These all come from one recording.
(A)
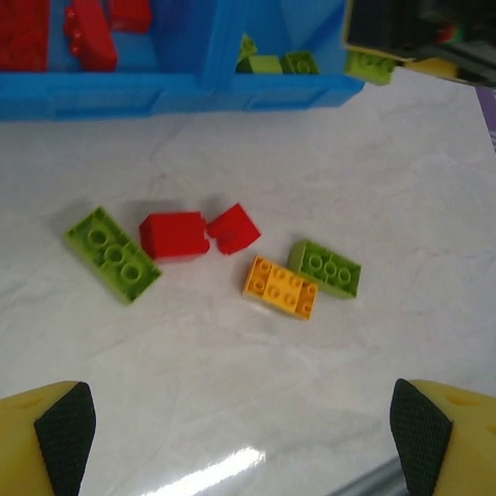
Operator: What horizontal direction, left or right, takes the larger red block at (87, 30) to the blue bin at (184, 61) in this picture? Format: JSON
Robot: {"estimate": "right"}
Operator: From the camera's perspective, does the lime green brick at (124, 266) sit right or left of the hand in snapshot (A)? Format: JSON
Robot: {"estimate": "left"}
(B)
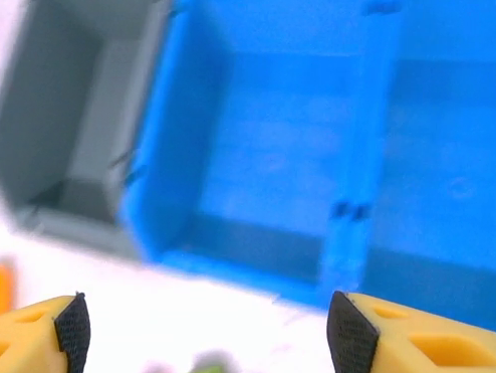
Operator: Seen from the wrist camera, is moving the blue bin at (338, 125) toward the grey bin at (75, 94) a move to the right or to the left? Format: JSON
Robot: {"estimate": "left"}
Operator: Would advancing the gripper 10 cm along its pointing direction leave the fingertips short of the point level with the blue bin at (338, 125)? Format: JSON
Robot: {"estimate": true}
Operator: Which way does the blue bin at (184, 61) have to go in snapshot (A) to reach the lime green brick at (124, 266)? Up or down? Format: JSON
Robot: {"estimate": "down"}
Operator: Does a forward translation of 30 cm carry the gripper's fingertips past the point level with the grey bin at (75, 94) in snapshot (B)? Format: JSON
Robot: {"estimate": false}
